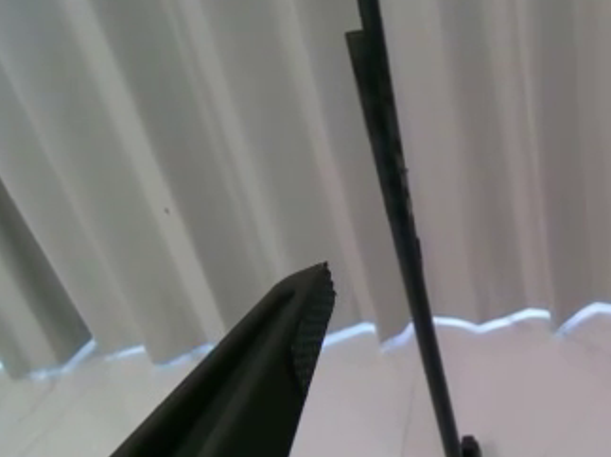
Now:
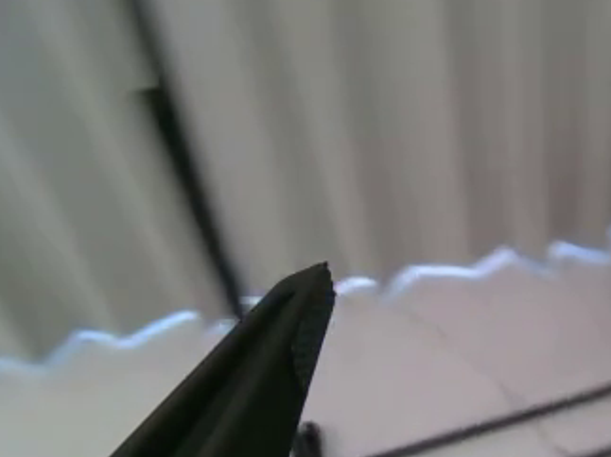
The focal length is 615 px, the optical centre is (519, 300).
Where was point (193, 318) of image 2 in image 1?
[371, 330]
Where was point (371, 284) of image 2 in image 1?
[547, 316]
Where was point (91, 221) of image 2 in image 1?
[301, 222]
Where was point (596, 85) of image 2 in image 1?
out of view
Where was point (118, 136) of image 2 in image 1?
[333, 141]
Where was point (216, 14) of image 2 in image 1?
[431, 26]
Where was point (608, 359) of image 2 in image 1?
out of view
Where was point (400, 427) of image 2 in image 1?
out of view
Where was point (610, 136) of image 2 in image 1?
out of view
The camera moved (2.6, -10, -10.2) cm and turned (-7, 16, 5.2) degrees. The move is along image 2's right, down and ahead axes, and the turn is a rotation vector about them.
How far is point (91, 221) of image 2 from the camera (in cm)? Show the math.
Same point in image 1: (301, 222)
Lens distortion: too large to triangulate
Depth ~ 120.7 cm
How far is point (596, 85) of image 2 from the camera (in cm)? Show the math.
Same point in image 1: out of view, so can't triangulate
Depth ~ 137.4 cm
